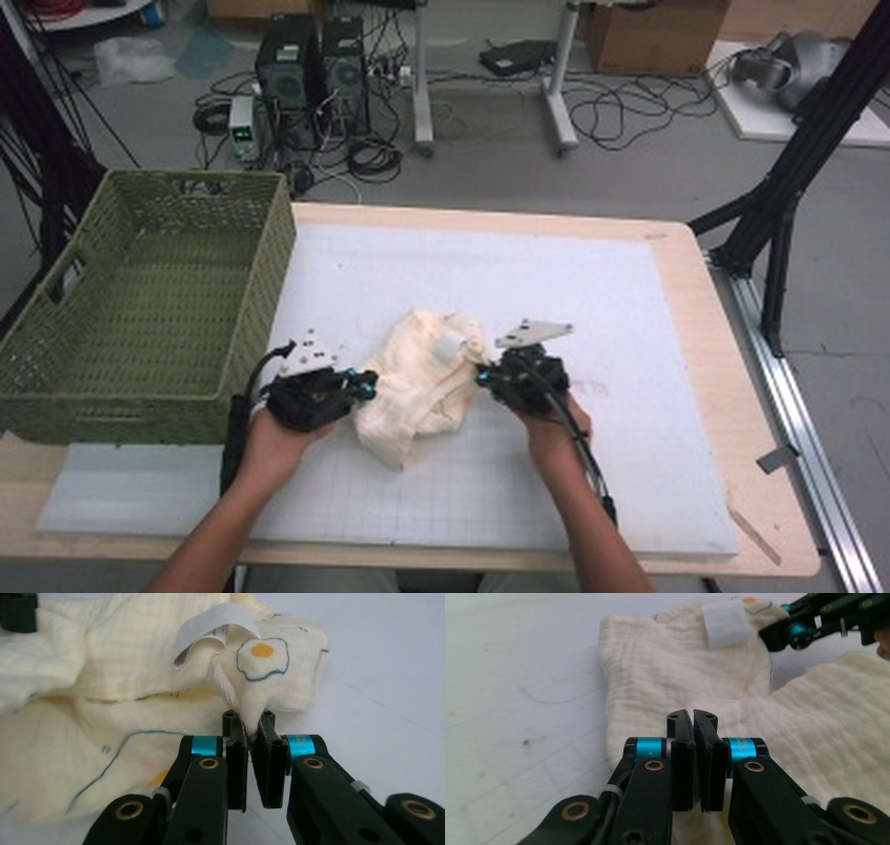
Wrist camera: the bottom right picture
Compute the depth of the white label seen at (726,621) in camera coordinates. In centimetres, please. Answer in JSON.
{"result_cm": 17.5}
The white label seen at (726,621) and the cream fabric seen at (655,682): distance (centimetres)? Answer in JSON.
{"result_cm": 7.5}
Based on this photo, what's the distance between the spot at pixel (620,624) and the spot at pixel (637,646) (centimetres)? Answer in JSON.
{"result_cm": 3.9}
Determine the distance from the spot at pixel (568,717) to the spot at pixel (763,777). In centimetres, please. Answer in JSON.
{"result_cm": 13.6}
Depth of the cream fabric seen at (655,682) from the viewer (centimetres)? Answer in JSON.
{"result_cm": 15.8}
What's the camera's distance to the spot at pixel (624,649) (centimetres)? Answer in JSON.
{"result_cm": 17.4}
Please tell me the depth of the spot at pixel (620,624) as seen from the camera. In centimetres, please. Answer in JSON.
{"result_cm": 19.7}
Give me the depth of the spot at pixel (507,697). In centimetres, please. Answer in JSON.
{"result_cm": 16.4}
